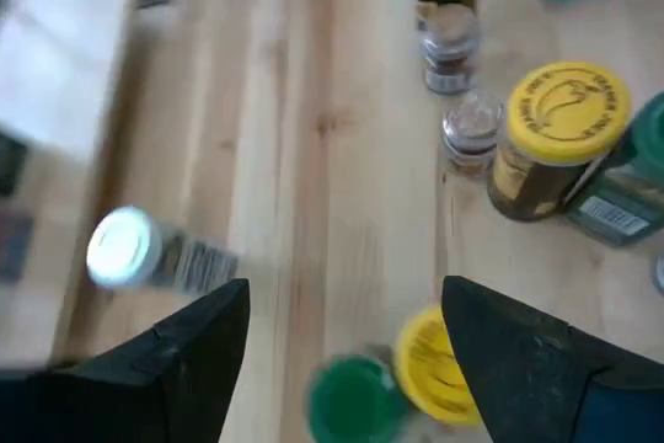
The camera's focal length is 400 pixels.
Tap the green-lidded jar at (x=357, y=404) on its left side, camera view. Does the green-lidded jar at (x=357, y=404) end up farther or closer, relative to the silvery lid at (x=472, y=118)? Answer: Closer.
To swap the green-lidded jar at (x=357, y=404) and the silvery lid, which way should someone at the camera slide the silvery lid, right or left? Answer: Left.
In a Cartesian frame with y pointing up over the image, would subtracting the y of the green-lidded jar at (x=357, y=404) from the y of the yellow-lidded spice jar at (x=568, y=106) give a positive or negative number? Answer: Positive.
